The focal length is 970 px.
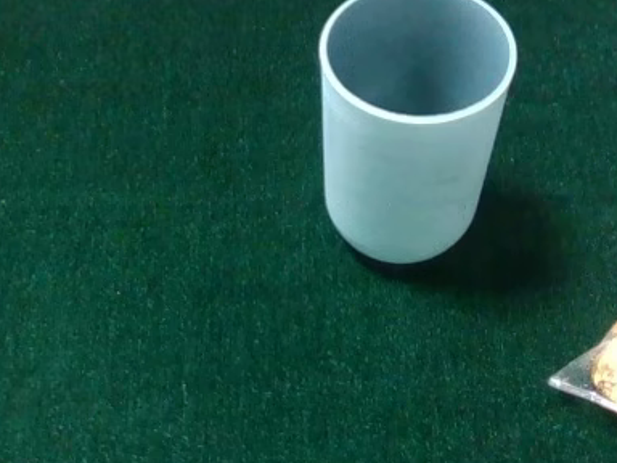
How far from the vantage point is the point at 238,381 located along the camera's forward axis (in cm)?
39.6

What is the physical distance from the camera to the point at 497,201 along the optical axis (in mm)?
450

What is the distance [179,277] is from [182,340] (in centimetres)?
3.2

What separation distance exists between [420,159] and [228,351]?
0.115 m

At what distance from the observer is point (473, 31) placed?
0.380 meters

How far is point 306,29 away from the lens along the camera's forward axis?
515 mm

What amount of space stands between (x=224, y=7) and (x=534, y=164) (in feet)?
0.608

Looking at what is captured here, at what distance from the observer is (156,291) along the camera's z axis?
0.421 m

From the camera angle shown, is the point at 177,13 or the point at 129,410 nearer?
the point at 129,410

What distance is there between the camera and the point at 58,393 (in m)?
0.392

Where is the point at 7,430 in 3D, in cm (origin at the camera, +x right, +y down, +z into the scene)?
(-11.9, 7.8, 38.3)

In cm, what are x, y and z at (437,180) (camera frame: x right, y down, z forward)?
(4.9, -2.0, 37.2)

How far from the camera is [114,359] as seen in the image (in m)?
0.402

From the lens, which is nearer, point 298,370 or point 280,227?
point 298,370

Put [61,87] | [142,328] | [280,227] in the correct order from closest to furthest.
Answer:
[142,328] < [280,227] < [61,87]

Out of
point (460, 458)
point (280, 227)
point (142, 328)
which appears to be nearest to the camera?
point (460, 458)

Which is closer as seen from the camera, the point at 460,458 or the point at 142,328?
the point at 460,458

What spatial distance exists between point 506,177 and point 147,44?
0.196 meters

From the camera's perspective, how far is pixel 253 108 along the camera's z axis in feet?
1.584

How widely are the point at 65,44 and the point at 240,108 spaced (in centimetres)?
10.2

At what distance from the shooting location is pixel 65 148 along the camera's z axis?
46.7cm

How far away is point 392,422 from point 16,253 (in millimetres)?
181

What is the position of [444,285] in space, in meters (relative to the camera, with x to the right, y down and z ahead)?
(0.058, 0.023, 0.423)
